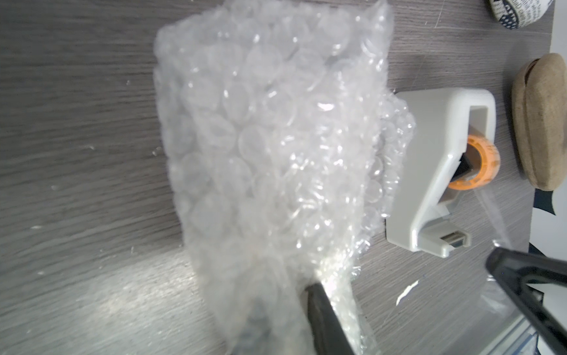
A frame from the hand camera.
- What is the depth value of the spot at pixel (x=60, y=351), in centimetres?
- That's 10.3 cm.
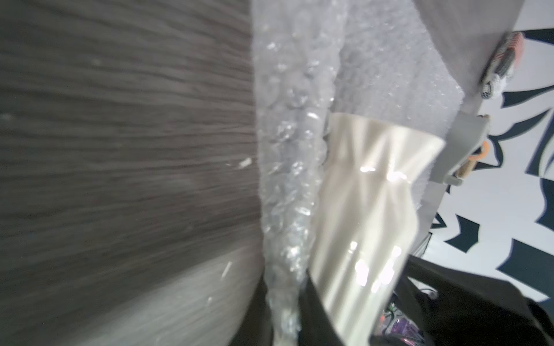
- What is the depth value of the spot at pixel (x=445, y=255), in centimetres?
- That's 64.1 cm.
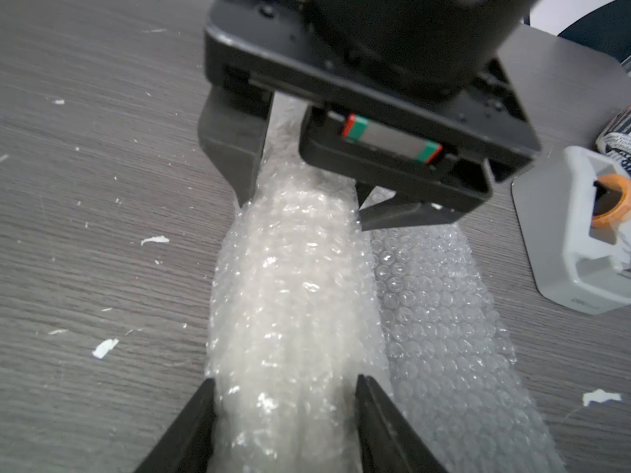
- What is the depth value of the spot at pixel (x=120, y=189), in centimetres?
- That's 15.7 cm.
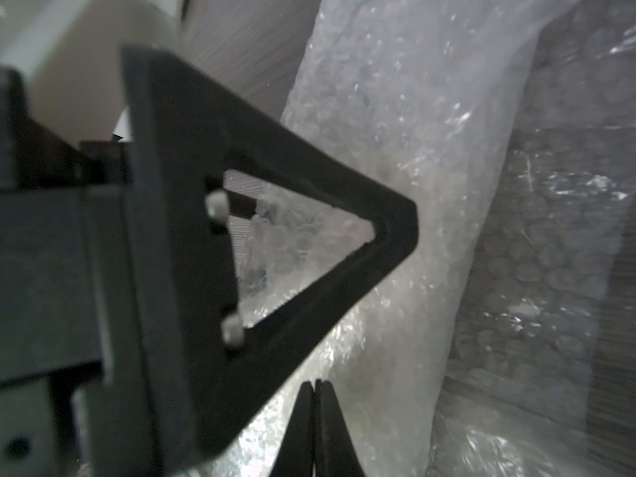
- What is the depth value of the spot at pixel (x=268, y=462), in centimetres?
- That's 19.5 cm.
